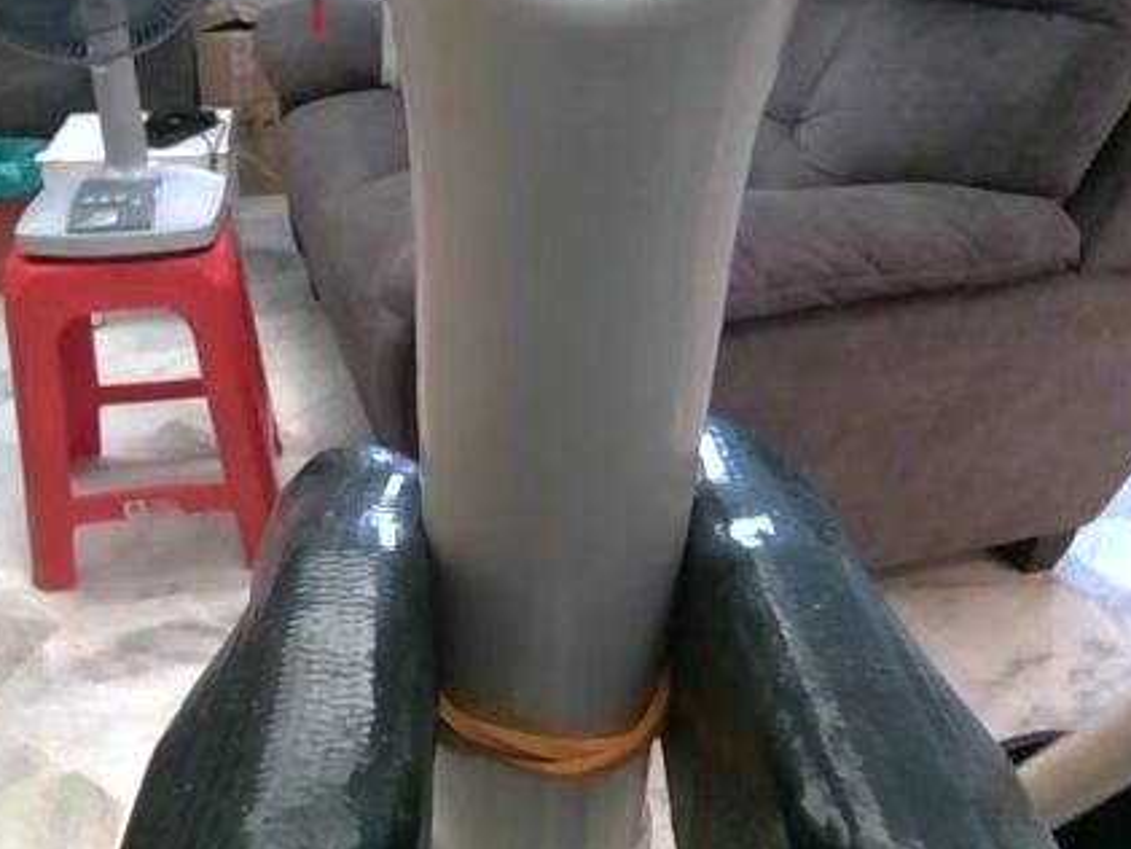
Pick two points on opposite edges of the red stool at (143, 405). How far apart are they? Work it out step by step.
Physical size ≈ 28.1 cm
Endpoints: (20, 424), (264, 387)
Apparent size = √((264 - 20)² + (424 - 387)²) = 247 px
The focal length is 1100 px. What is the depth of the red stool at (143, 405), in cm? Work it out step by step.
Depth = focal length · physical size / apparent size = 1100 · 28.1 / 247 = 125.1 cm
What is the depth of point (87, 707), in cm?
118.3
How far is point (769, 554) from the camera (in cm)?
7.4
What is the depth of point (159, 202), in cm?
123.3
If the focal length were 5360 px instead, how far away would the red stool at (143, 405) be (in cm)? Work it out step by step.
Depth = focal length · physical size / apparent size = 5360 · 28.1 / 247 = 609.8 cm
